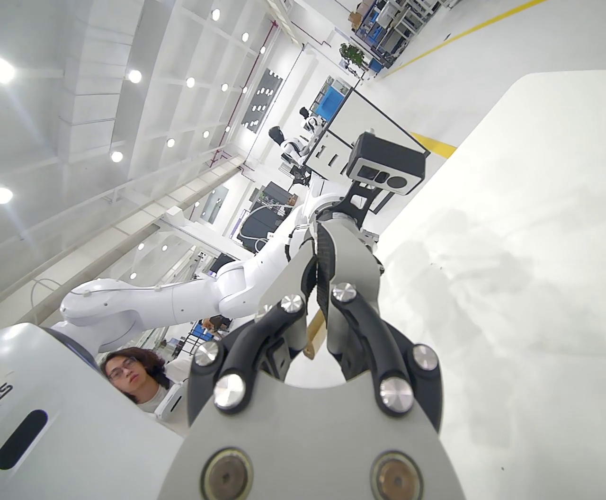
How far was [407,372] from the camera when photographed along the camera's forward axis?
2.42 inches

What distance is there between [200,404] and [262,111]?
662.3 cm

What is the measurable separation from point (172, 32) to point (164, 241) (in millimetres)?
3922

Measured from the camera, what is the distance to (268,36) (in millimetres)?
5278

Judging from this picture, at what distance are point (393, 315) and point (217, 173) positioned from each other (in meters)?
6.101

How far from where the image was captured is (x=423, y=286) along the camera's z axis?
14.58 inches

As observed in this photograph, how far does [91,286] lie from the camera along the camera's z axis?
423 millimetres

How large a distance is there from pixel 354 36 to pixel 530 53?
4.437 meters

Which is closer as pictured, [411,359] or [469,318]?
[411,359]

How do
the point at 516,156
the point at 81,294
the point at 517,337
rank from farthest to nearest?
the point at 81,294 → the point at 516,156 → the point at 517,337

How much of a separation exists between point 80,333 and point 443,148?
2.285 meters

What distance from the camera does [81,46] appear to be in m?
2.177

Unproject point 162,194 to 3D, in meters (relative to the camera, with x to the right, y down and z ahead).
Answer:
(-3.236, -0.923, 4.942)

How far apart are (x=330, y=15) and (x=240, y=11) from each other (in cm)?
183.1

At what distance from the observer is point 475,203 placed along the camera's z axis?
0.360 m

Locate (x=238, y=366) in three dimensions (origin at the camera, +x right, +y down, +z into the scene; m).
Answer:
(-0.019, 0.037, 0.063)

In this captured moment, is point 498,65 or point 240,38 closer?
point 498,65

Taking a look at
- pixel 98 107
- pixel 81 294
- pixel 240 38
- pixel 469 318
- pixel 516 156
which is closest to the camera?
pixel 469 318

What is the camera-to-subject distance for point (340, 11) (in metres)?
4.433

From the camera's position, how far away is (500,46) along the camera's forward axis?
180.7cm

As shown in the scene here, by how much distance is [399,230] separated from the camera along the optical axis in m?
0.520

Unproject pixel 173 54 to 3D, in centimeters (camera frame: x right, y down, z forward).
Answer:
(-211.0, -286.6, 336.5)

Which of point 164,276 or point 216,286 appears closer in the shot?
point 216,286
